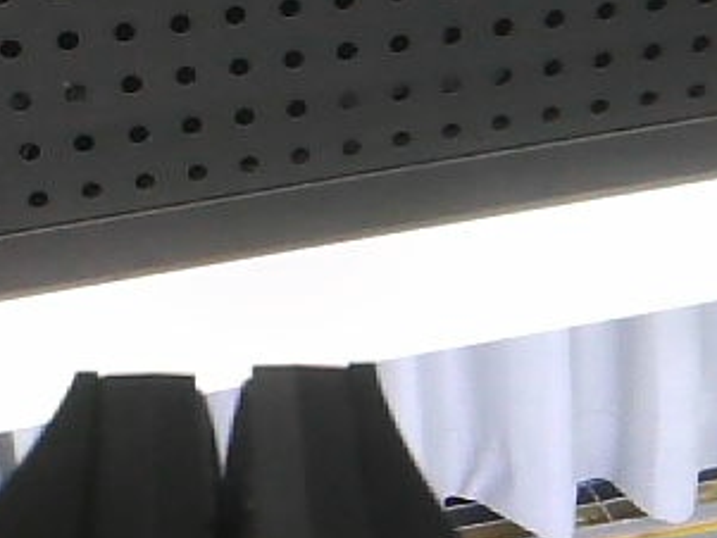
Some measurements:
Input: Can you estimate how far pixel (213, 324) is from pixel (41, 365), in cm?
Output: approx. 5.2 cm
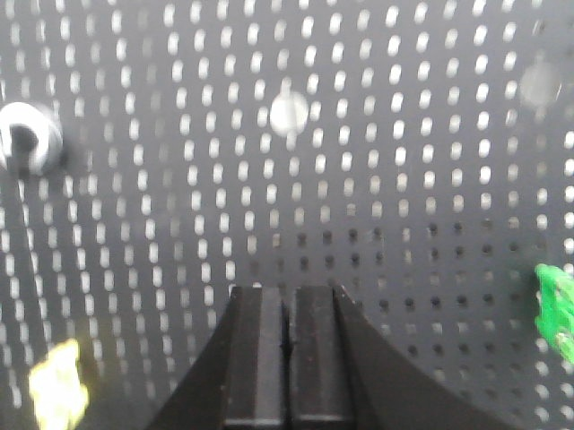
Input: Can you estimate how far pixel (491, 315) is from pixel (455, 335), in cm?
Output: approx. 2.5 cm
